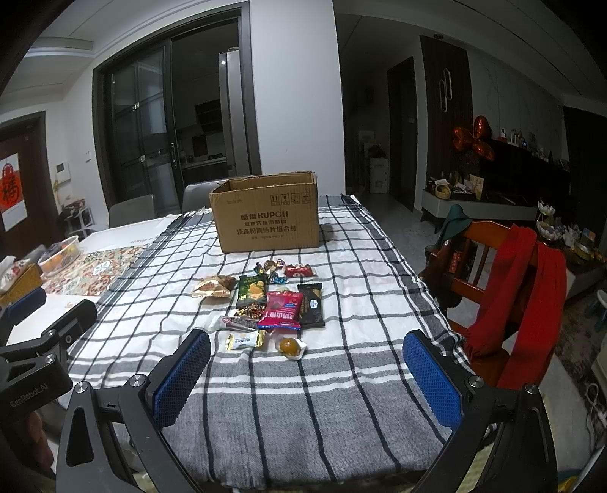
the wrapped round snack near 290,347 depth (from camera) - 0.282 meters.
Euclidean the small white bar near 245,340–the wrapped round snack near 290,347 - 0.062 meters.
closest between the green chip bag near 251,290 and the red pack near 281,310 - The red pack.
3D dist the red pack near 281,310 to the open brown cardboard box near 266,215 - 0.239 meters.
